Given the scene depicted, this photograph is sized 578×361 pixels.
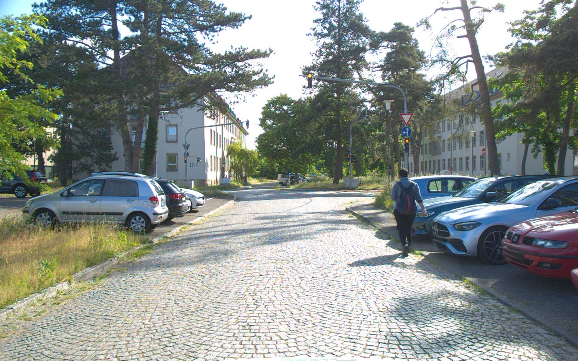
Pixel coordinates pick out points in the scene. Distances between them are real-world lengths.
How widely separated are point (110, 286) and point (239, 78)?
87.8ft

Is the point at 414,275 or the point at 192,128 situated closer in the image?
the point at 414,275

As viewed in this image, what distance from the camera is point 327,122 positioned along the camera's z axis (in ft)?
199

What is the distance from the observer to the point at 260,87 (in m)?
34.1

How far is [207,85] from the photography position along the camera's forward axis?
103ft

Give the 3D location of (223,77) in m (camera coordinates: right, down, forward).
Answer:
(-4.51, -6.15, 31.37)

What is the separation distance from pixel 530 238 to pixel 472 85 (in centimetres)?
2596

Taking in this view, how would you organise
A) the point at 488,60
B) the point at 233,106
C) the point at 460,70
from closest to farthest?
the point at 488,60 → the point at 233,106 → the point at 460,70

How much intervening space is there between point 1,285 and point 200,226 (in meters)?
8.95

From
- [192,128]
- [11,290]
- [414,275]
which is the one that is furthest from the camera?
[192,128]

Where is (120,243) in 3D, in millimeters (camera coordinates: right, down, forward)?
(-3599, 1311, 10082)

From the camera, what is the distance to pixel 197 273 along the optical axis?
7.69 metres

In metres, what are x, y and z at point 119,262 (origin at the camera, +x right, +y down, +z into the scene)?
(-3.34, 1.56, 9.30)

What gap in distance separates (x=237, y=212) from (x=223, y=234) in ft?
26.2

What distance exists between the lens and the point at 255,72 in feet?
105

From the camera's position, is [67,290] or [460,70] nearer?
[67,290]

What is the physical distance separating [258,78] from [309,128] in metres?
25.7

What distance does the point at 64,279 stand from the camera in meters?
7.23

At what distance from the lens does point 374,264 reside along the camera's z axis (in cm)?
847

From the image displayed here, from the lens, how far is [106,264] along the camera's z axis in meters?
8.75

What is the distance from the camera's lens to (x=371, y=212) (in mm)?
18946

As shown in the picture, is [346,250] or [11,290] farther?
[346,250]

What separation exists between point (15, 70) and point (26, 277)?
9.85 m
